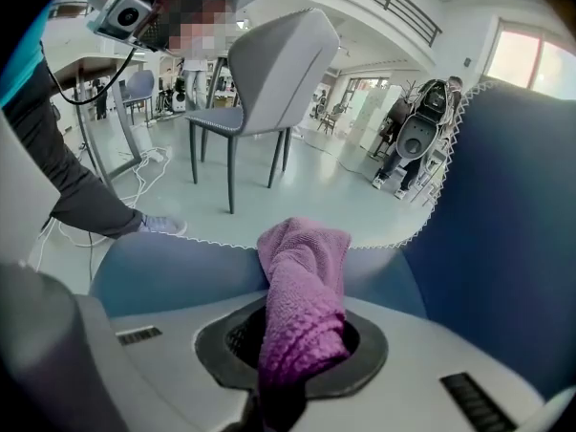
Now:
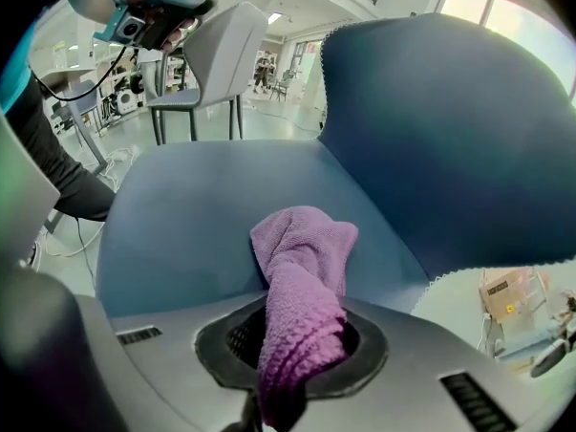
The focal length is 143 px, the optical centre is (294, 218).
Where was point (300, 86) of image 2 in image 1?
[348, 122]
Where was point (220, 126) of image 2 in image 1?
[264, 151]
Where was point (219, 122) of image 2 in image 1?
[264, 146]
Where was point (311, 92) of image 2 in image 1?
[359, 129]
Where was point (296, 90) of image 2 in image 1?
[344, 125]
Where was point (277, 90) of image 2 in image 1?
[326, 122]
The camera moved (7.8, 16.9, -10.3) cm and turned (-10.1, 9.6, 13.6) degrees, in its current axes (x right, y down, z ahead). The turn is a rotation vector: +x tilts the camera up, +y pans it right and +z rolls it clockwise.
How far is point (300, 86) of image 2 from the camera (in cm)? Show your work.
Same point in image 1: (348, 122)
Lens distortion: too large to triangulate
Depth ~ 383.6 cm
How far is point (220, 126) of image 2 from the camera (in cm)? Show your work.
Same point in image 1: (264, 151)
Lens distortion: too large to triangulate
Depth ~ 122.1 cm
